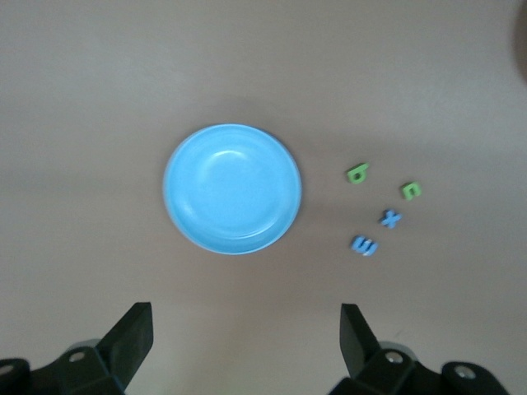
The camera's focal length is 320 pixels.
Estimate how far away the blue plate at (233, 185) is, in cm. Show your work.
Actual span ~ 20.1 cm
Opposite edges: (164, 189), (300, 189)
Span in pixels = 300 - 164 = 136 px
Distance = focal length * actual span / span in pixels = 320 * 20.1 / 136 = 47.3 cm
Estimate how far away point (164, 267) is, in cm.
53.4
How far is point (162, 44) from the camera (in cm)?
44.1
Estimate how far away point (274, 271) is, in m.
0.54
